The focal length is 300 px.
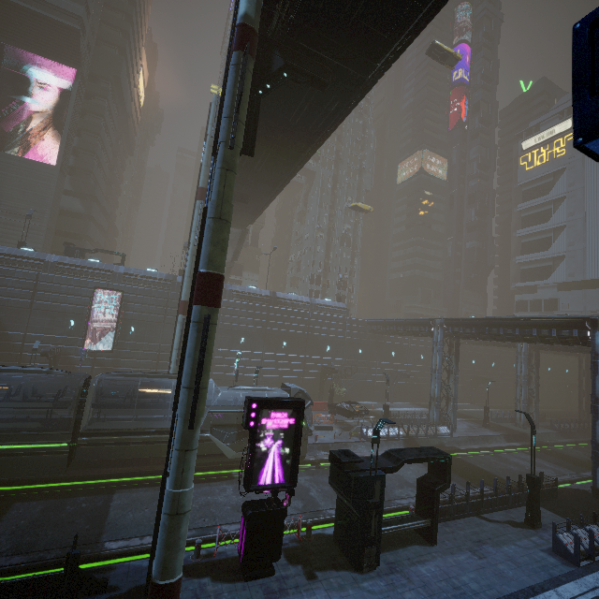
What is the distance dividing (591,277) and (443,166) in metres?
40.5

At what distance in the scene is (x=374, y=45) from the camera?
11.8 metres

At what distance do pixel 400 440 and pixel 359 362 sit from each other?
54.1ft

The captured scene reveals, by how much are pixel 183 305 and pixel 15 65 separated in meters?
56.4

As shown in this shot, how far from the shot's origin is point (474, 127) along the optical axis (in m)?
74.4

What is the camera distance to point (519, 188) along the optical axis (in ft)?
231

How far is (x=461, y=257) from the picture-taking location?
72375mm

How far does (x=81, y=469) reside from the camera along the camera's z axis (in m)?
17.8

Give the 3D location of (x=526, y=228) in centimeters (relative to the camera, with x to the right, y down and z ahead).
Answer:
(4912, -1529, 6481)

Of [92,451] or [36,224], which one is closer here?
[92,451]

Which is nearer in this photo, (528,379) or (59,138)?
(528,379)

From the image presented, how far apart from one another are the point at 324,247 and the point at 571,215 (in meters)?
47.8

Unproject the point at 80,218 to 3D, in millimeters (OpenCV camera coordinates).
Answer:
(-31946, -11784, 43594)

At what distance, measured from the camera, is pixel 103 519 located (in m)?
14.2

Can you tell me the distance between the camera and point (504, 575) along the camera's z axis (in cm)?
1194

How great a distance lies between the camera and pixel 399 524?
518 inches

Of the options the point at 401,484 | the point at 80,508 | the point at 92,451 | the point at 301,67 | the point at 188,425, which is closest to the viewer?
the point at 188,425

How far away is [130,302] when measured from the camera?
108 ft

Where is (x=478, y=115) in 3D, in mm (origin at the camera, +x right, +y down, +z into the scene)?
(44397, -45556, 74188)

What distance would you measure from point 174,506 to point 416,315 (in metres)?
67.8

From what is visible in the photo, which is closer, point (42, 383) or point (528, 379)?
point (42, 383)

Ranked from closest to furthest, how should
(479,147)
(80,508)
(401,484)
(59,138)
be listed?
(80,508) → (401,484) → (59,138) → (479,147)

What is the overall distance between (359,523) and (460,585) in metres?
4.26
